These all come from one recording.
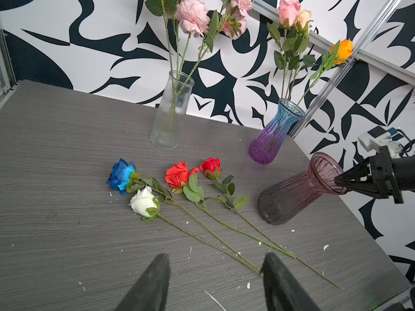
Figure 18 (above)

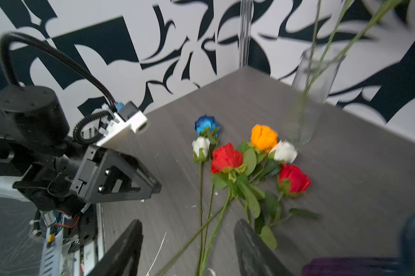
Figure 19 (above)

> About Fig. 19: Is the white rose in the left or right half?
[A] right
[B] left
[A]
